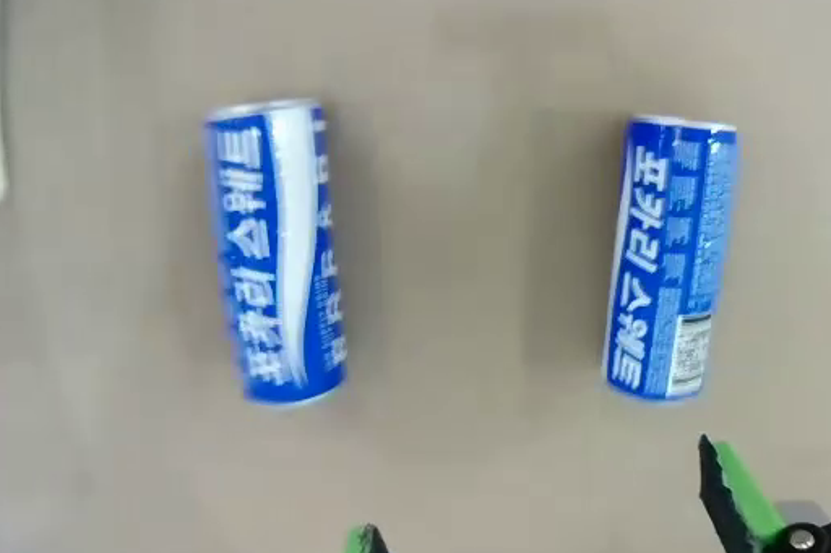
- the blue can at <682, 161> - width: 48 mm
